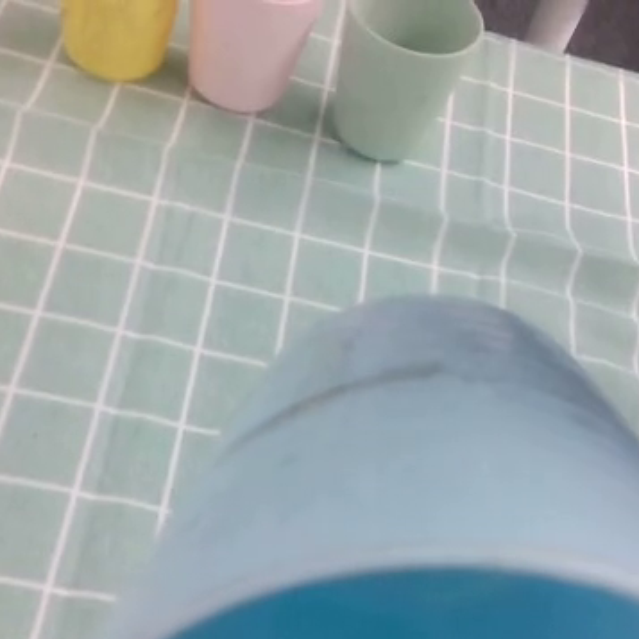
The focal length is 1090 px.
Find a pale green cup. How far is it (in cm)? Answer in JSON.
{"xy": [408, 74], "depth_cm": 59.8}
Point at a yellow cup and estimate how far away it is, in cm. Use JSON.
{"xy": [119, 34], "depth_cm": 60.4}
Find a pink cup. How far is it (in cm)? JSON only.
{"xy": [246, 49], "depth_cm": 60.7}
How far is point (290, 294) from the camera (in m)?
0.575
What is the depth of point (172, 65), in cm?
65.7
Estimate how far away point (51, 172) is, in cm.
58.3
